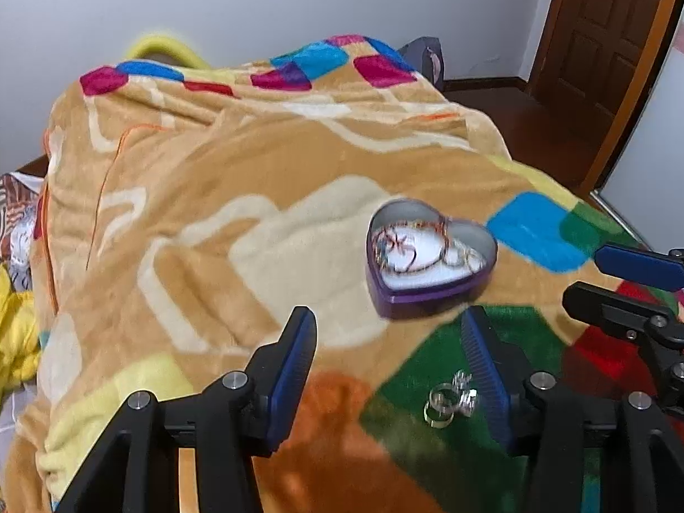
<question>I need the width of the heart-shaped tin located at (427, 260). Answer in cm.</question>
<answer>9.7 centimetres</answer>
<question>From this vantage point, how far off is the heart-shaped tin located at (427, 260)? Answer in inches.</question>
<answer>10.2 inches</answer>
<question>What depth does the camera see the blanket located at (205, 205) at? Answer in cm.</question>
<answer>28.5 centimetres</answer>
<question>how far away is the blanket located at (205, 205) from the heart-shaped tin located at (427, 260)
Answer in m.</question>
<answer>0.207 metres</answer>
